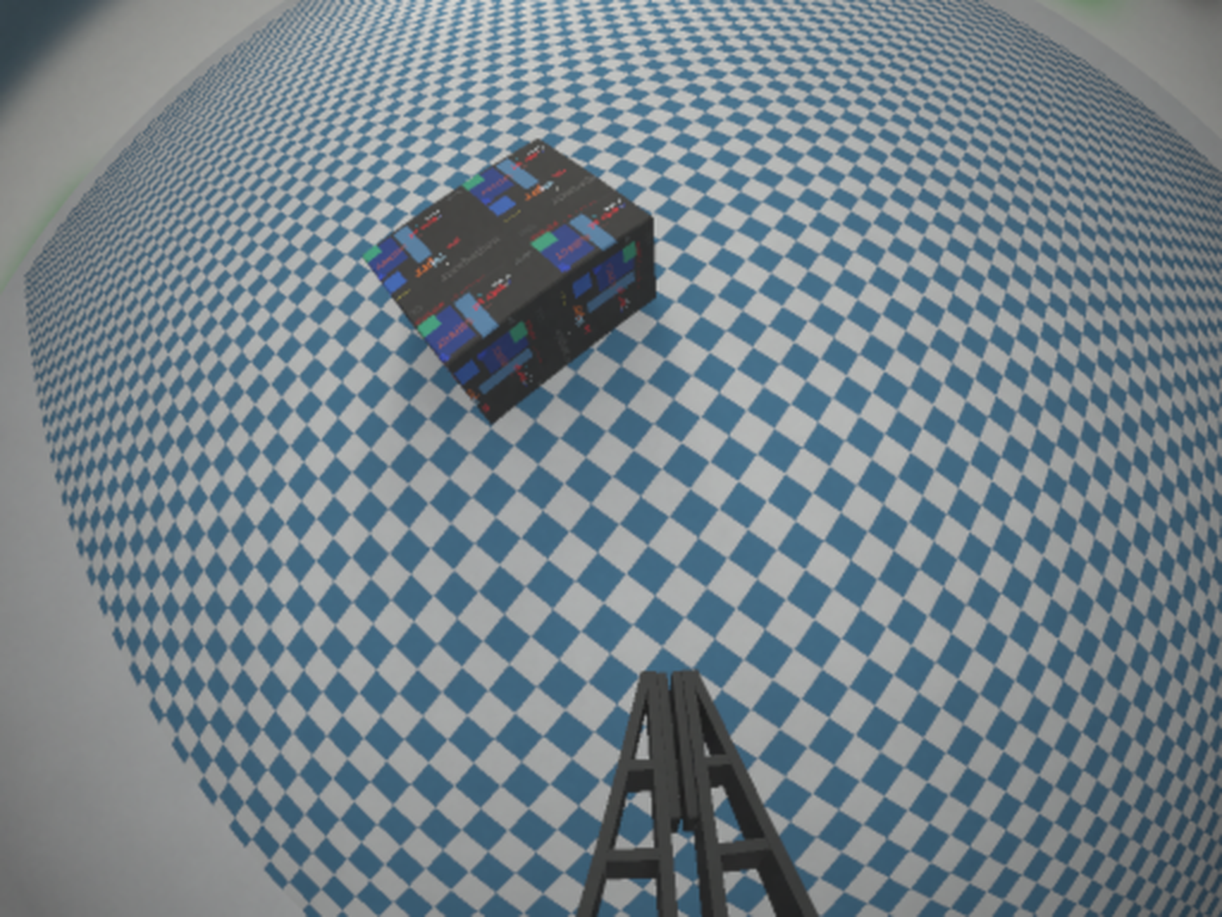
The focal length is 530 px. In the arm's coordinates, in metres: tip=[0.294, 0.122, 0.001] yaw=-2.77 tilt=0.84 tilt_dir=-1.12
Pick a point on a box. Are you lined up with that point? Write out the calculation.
Box: pixel (519, 273)
Going straight down, the gripper lands at: (664, 661)
Gap right in the image ≈ -0.050 m
Gap up in the image ≈ 0.144 m
Image right, in the arm's axes = (cos(yaw), sin(yaw)) = (cos(-2.77), sin(-2.77)) = (-0.932, -0.363)
Image up, in the arm's axes = (-sin(yaw), cos(yaw)) = (0.363, -0.932)
Move = gap right × image right + gap up × image up = -0.050 × (-0.932, -0.363) + 0.144 × (0.363, -0.932) = (0.099, -0.116) m
New position = tip + move = (0.294, 0.122) + (0.099, -0.116) = (0.393, 0.006) m
Length of the move = √(0.099² + (-0.116)²) = 0.153 m
Lined up (within 0.02 m)? 0.153 ≥ 0.02, so no
